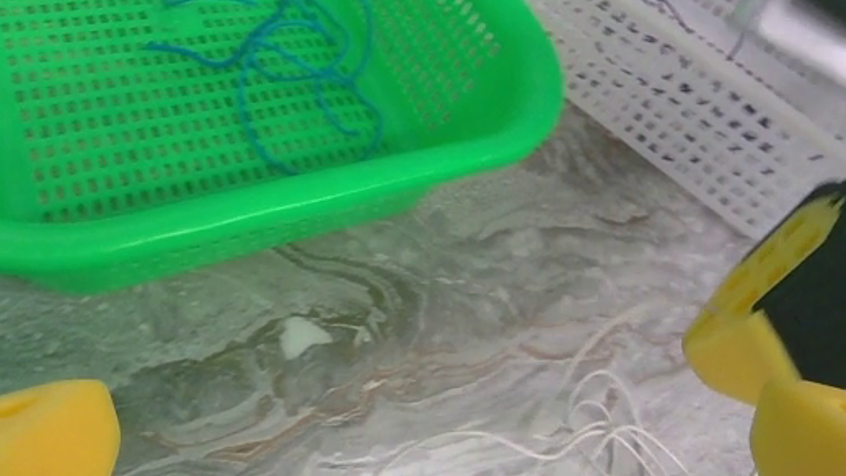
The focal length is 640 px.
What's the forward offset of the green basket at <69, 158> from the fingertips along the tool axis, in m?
0.194 metres.
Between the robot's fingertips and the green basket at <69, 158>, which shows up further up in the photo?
The green basket at <69, 158>.
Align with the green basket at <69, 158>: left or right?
Left.
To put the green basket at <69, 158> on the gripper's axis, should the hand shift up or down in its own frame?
Down.
